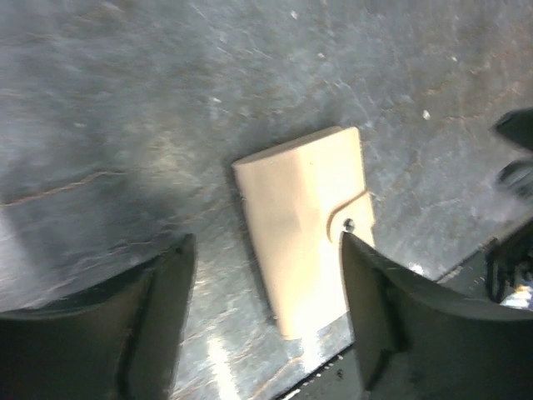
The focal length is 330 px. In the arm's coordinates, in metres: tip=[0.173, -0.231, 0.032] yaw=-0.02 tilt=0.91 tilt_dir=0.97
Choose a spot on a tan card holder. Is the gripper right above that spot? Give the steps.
Tan card holder: at (302, 187)
Going straight down, the gripper lands at: (244, 235)
Gap right in the picture ≈ 0.027 m
Gap up in the picture ≈ 0.024 m
Picture right, in the arm's axes = (cos(yaw), sin(yaw)) = (cos(-0.02), sin(-0.02)) = (1.000, -0.020)
Picture up, in the arm's axes = (-sin(yaw), cos(yaw)) = (0.020, 1.000)
Move = gap right · picture right + gap up · picture up = 0.027 · (1.000, -0.020) + 0.024 · (0.020, 1.000) = (0.027, 0.023) m
New position = tip + move = (0.173, -0.231) + (0.027, 0.023) = (0.200, -0.208) m
Distance to move = √(0.027² + 0.023²) = 0.035 m
Lined up (within 0.02 m)? 0.035 ≥ 0.02, so no
